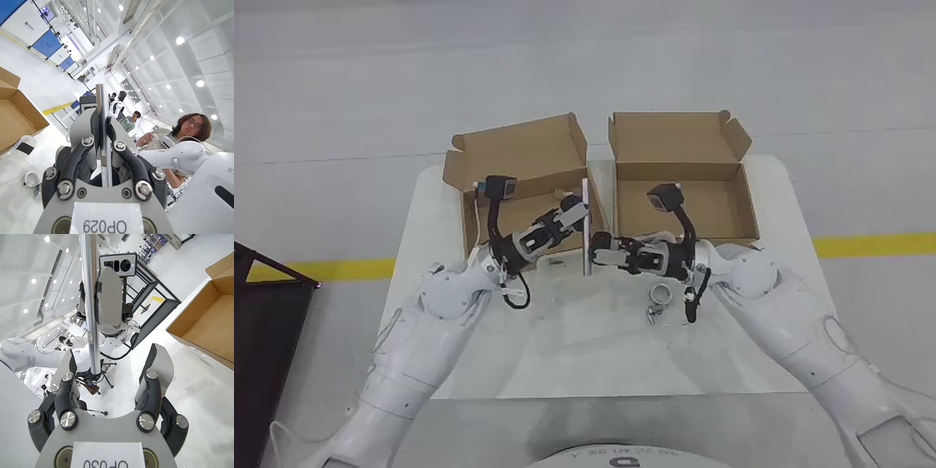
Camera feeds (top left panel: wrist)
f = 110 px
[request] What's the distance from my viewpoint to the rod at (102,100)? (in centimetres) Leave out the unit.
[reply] 12
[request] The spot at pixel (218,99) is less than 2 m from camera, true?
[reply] no
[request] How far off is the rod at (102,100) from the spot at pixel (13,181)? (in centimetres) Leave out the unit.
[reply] 35
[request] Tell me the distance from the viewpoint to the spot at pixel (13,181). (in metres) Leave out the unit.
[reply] 0.24
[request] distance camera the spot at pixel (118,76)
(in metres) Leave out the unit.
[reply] 6.83
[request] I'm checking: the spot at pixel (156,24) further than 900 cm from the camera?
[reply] no
